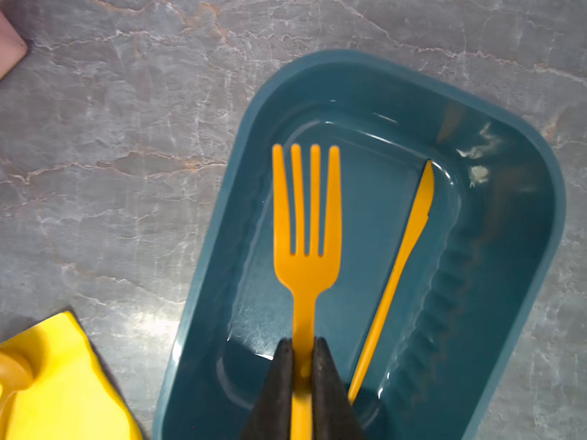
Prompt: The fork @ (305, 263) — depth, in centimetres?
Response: 8.5 cm

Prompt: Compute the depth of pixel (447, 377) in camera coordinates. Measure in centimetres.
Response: 15.3 cm

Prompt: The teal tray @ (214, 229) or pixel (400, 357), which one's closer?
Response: the teal tray @ (214, 229)

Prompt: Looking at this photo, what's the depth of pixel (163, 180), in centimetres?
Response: 18.6 cm

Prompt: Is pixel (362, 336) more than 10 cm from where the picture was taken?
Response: yep

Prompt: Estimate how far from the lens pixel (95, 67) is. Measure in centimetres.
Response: 17.6 cm

